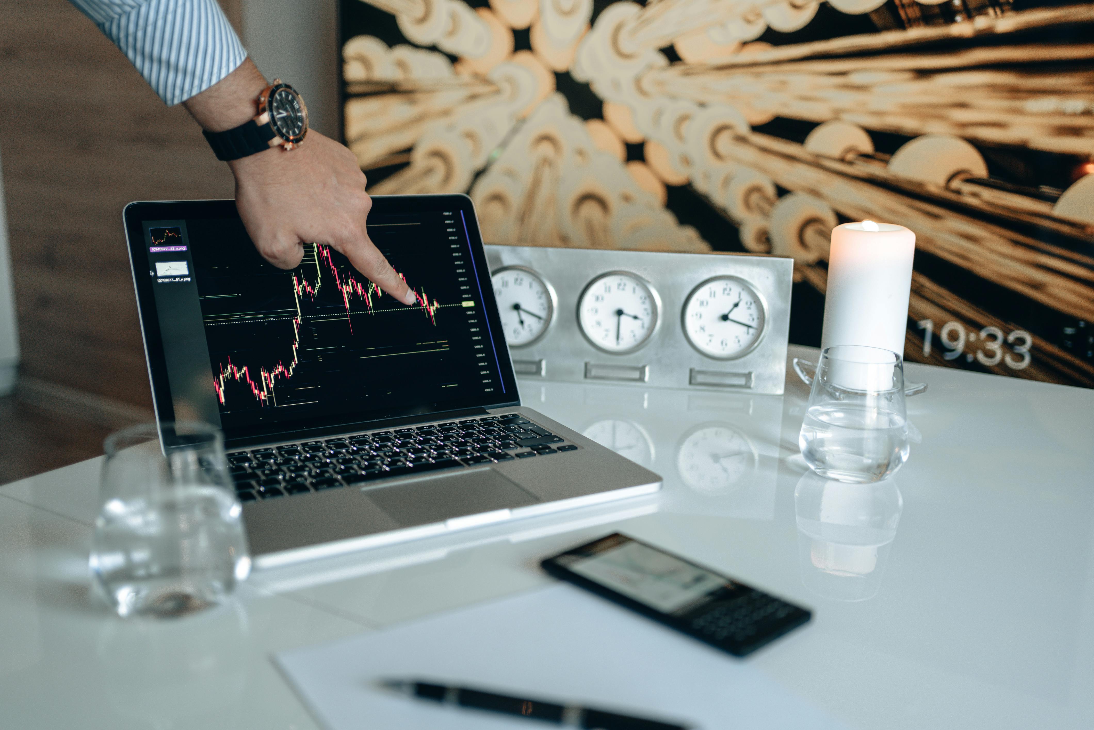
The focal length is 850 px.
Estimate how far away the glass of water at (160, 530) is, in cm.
55.2
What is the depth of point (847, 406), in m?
0.83
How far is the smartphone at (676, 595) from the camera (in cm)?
58.3
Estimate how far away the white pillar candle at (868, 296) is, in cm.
107.4
